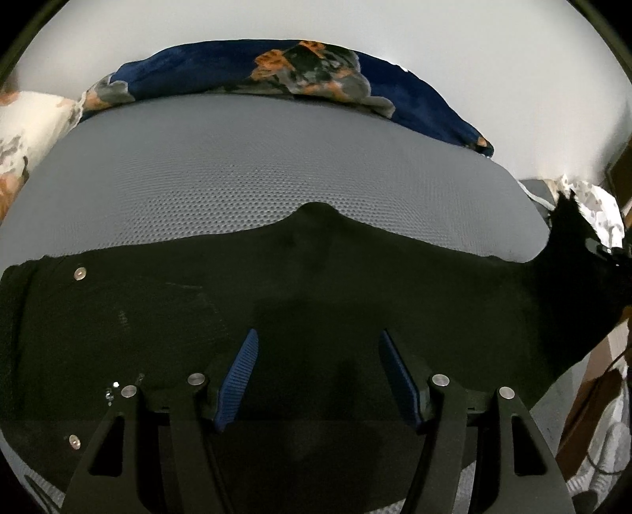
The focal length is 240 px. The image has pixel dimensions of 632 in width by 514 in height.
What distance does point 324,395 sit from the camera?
127mm

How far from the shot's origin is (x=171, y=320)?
0.123 meters

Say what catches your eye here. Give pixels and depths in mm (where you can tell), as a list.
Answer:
- lifted hem (569, 233)
- grey mesh mattress (253, 178)
- dark blue floral blanket (277, 75): 333 mm

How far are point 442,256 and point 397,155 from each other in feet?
0.660

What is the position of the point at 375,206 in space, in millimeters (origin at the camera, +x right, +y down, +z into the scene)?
(65, -67, 256)

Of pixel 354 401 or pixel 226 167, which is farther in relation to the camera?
pixel 226 167

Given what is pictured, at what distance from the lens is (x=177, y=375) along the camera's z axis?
0.355 feet

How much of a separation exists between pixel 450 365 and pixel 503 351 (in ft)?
0.254

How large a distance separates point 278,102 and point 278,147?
6.61 inches

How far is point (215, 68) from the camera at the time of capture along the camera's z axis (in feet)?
0.968

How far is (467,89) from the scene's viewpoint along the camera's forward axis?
0.411 meters

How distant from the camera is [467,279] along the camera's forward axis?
0.214m

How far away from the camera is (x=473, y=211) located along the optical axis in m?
0.315

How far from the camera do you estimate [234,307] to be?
14.2 centimetres

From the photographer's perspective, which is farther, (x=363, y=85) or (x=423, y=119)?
(x=423, y=119)

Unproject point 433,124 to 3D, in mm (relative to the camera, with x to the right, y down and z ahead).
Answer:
(257, -313, 423)

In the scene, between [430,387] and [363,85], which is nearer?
[430,387]

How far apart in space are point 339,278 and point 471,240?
0.701ft
